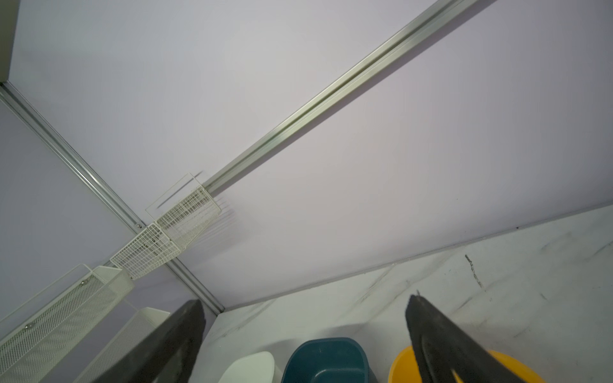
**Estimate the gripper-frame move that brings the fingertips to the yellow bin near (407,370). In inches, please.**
right: 5.7 in, down: 10.0 in, forward: 3.6 in

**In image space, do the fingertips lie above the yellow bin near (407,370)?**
yes

